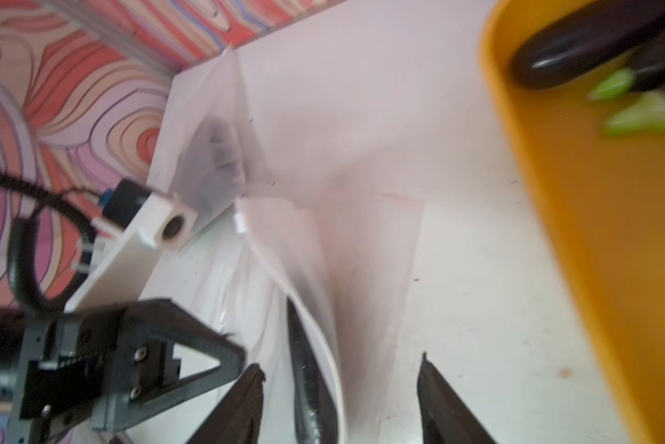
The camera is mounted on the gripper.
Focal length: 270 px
Suppose a fan blew on the dark purple eggplant at [616, 23] from the side that faces away from the centre of the picture. Which way would it get pushed, right or left?
Answer: Left
If you covered the right half of this photo with your hand, would most of the yellow tray at [638, 200] still be visible?
Answer: No
